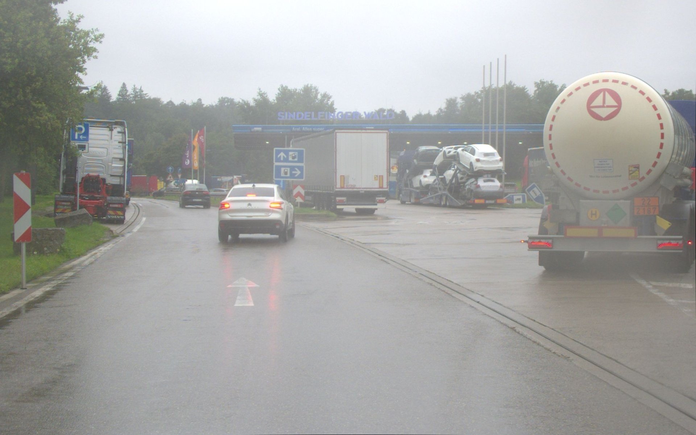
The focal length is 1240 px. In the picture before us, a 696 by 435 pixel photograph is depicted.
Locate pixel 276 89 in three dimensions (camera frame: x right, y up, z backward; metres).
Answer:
(-3.34, 5.90, -59.79)

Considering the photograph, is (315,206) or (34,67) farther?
(315,206)

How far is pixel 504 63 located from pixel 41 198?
7.57 meters

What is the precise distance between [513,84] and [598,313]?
6.35 metres

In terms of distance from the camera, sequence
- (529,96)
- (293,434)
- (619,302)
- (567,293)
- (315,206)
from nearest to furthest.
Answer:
1. (293,434)
2. (619,302)
3. (567,293)
4. (529,96)
5. (315,206)

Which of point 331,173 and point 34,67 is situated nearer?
point 34,67

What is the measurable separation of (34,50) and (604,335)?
21913 mm

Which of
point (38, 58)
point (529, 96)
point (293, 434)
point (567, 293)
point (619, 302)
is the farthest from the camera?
point (38, 58)

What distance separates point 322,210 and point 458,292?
3661cm

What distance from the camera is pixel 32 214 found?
1796 centimetres

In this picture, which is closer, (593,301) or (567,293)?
(593,301)

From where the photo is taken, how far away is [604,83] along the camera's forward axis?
781 inches

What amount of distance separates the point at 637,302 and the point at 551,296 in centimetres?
126

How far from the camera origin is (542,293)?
17.2 m

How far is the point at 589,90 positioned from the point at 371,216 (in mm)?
37798

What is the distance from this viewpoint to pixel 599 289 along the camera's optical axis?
1779cm

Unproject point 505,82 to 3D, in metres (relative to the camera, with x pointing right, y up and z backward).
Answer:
(2.57, 2.09, -20.03)

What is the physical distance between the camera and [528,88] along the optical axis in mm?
19983

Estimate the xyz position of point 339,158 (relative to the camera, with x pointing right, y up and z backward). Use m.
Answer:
(-0.26, 2.52, -57.34)

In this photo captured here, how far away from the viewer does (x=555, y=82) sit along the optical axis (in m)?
19.9

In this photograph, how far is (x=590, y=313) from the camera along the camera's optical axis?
1442cm

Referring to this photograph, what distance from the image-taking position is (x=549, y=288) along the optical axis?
17.8 meters

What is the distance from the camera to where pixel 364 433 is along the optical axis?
7.54 metres
